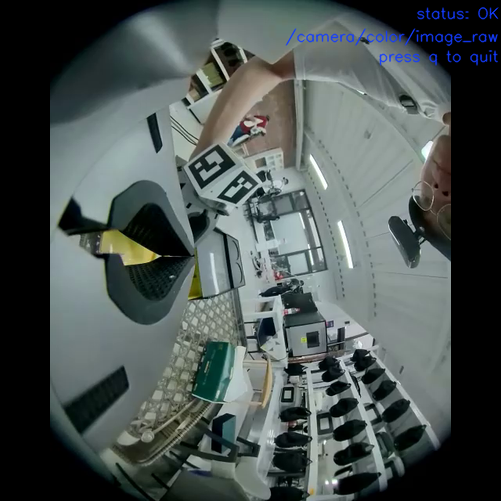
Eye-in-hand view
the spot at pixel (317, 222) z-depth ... 3.93 m
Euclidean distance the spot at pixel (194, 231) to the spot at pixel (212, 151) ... 0.16 m
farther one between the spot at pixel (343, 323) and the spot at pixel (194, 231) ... the spot at pixel (343, 323)
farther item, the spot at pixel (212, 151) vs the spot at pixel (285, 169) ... the spot at pixel (285, 169)
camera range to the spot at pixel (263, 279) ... 4.01 m
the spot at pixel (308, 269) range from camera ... 4.05 m
